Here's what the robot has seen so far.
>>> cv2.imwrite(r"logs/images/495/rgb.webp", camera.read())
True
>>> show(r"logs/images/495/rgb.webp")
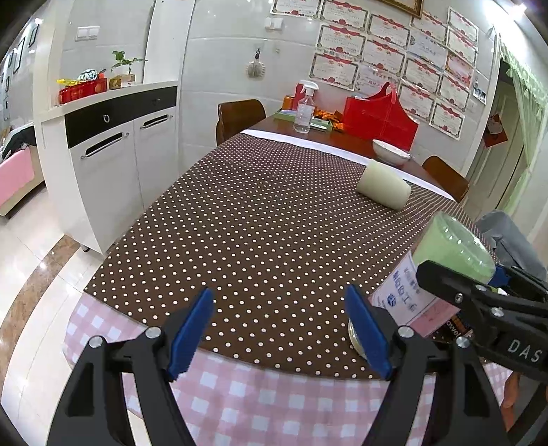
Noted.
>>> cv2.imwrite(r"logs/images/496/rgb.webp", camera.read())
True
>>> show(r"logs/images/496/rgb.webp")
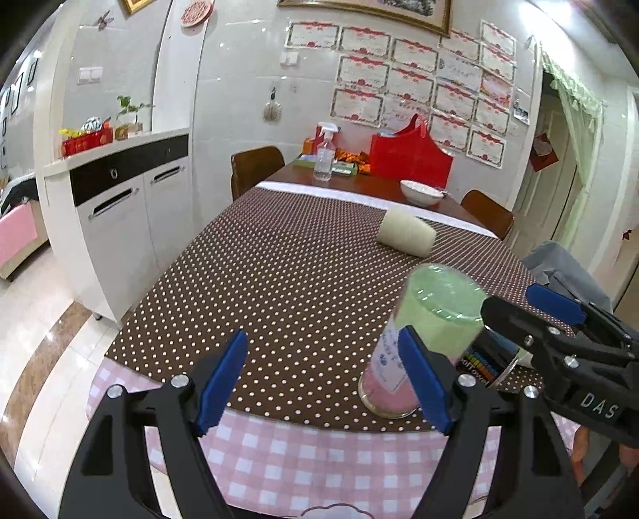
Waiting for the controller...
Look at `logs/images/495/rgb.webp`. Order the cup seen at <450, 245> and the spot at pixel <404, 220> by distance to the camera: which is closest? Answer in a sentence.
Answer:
The cup seen at <450, 245> is in front.
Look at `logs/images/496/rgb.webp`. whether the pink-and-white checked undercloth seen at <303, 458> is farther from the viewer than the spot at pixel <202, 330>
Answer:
no
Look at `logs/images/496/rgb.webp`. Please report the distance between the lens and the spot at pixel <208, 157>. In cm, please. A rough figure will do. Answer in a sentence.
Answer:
That's 129 cm.
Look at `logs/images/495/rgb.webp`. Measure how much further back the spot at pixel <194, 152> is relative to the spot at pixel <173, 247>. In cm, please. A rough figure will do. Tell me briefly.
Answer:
Roughly 121 cm.
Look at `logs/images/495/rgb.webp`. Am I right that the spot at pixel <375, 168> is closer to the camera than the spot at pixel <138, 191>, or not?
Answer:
yes
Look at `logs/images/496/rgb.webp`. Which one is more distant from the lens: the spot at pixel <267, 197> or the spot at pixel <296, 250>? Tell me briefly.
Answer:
The spot at pixel <267, 197>.
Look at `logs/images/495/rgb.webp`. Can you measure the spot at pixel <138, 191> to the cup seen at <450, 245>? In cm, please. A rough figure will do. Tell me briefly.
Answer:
Somewhere around 138 cm.
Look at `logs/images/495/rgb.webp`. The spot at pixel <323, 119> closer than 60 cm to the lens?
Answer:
no
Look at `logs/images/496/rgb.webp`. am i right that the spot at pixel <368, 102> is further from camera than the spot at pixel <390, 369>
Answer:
yes
